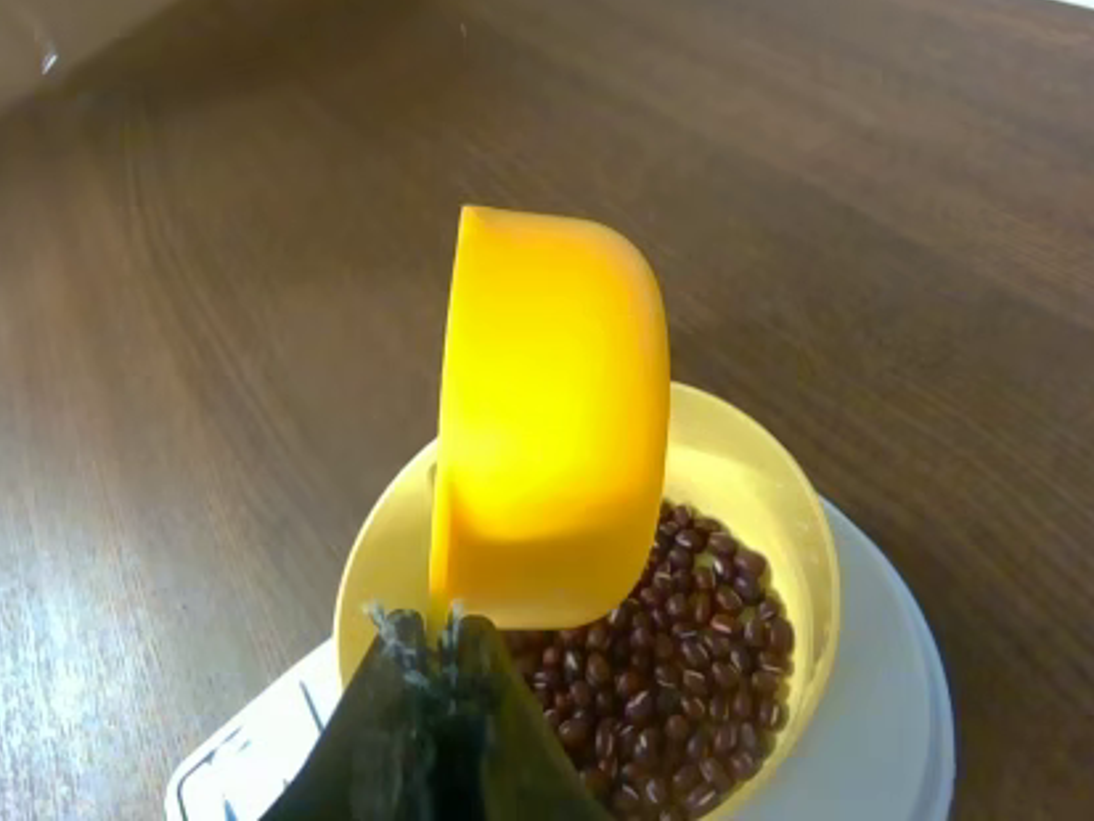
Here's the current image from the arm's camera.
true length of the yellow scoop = 6 cm.
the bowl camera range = 22 cm.
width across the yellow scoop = 3 cm.
